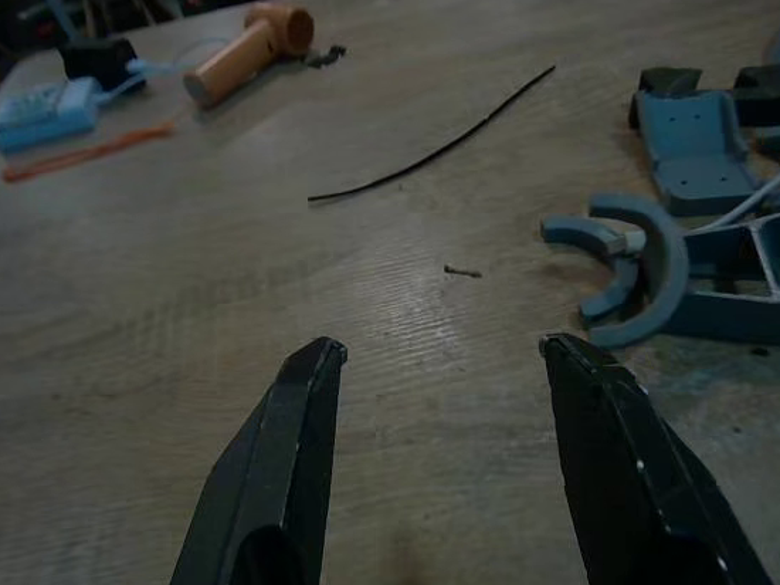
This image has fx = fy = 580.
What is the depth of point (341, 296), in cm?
25.7
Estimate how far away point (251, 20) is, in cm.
45.0
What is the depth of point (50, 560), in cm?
18.8
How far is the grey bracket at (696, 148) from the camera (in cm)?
26.8
